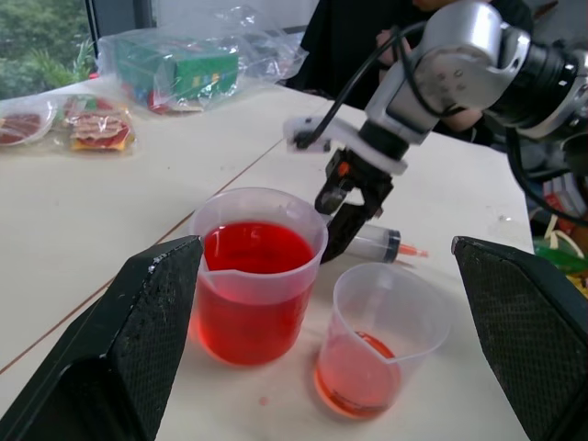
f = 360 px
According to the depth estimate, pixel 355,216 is 32.0 centimetres from the camera.
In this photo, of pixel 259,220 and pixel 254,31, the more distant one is pixel 254,31.
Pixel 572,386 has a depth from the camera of 6.3 centimetres.
